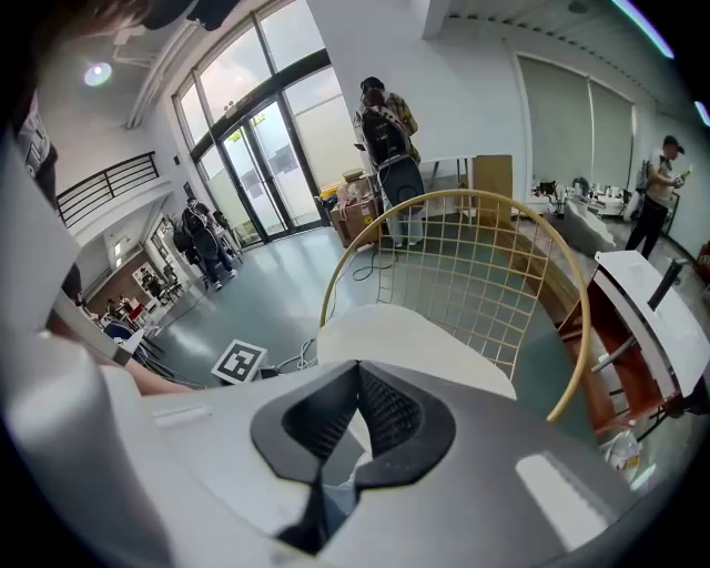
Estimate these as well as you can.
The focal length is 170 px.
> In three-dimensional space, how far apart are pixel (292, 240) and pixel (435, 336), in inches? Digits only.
122.4
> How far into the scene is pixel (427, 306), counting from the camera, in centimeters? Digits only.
105.7
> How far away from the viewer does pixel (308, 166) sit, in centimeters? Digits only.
234.6
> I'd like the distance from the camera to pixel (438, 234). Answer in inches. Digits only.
69.0
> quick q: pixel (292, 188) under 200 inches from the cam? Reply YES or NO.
YES
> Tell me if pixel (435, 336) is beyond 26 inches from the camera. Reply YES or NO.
NO
